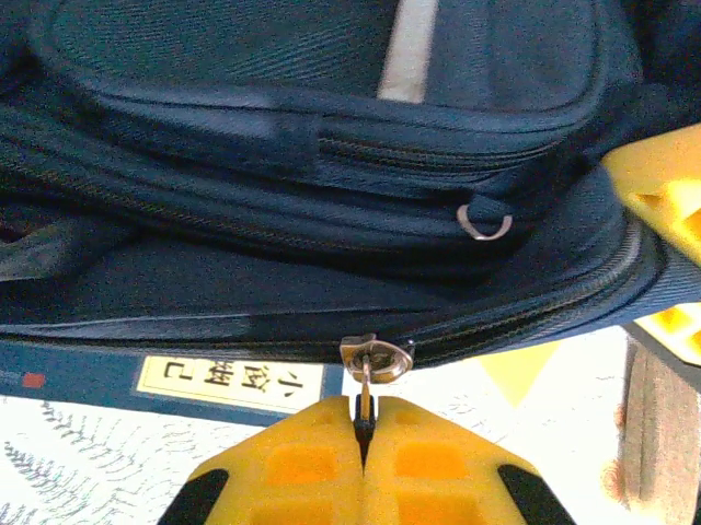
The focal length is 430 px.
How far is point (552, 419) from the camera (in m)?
0.338
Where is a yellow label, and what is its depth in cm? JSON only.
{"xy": [278, 387], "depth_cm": 22.8}
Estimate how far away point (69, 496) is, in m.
0.189
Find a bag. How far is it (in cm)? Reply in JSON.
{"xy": [340, 229], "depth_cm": 9.4}
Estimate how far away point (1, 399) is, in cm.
18.4
